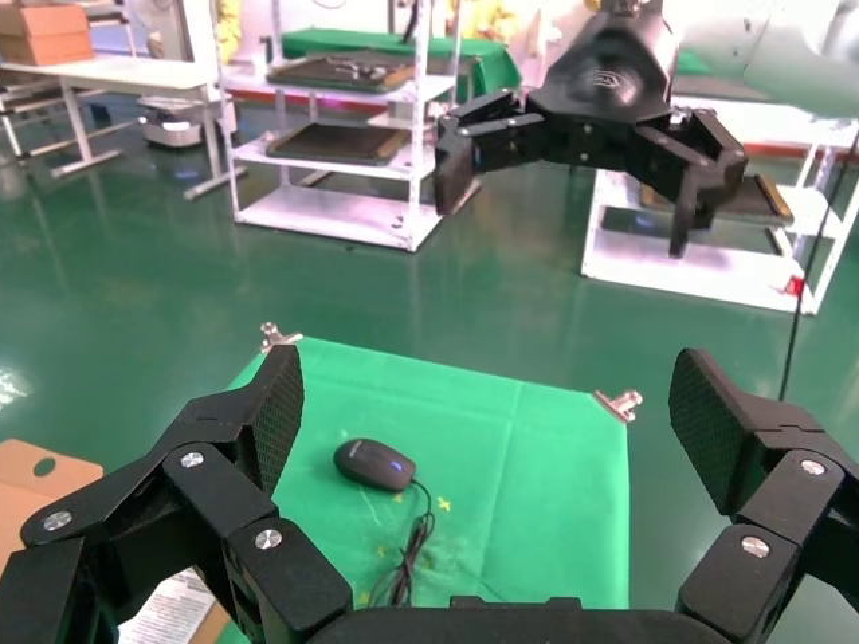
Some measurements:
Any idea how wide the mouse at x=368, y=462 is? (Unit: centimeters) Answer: 5.1 centimeters
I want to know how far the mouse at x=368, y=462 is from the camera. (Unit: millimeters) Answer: 704 millimeters
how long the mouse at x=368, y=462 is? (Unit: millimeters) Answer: 97 millimeters
